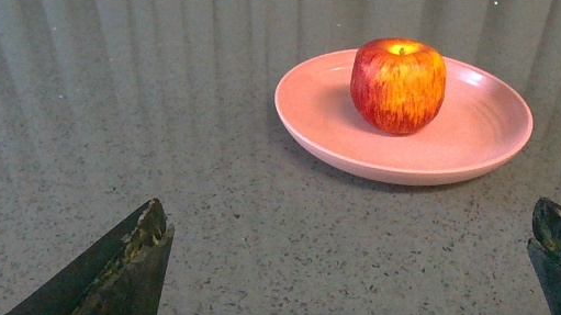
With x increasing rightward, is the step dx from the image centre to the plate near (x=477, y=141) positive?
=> Yes
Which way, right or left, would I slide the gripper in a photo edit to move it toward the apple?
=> Right
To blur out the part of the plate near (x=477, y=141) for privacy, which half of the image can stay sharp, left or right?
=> Left
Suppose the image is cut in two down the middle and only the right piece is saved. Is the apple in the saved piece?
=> Yes
